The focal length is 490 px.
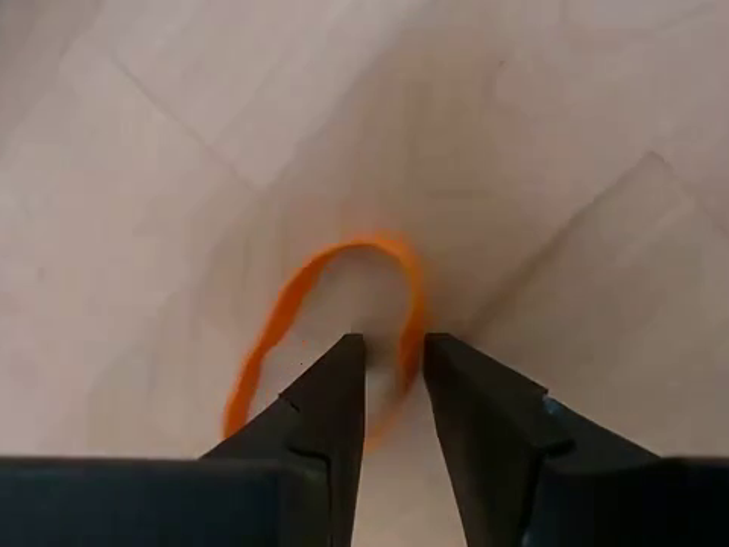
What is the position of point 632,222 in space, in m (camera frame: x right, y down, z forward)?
(0.050, -0.010, 0.092)

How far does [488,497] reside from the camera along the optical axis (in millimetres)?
78

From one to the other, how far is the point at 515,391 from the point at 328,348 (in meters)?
0.043

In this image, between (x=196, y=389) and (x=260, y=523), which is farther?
(x=196, y=389)

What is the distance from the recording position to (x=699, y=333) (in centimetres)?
9.8

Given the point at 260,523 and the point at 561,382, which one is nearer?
the point at 260,523

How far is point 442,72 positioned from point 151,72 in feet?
0.180

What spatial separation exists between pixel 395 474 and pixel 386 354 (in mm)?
31

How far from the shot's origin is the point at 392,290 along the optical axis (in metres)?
0.101

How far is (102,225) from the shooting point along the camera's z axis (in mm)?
103

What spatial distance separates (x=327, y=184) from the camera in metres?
0.096

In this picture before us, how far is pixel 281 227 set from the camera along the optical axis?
9.9 centimetres

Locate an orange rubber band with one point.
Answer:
[321, 327]

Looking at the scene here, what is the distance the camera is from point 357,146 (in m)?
0.093

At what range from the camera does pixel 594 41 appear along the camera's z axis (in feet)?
0.276

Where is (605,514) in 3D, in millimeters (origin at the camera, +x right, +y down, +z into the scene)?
(23, 23, 47)

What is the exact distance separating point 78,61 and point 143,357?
0.208ft

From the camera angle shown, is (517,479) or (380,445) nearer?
(517,479)
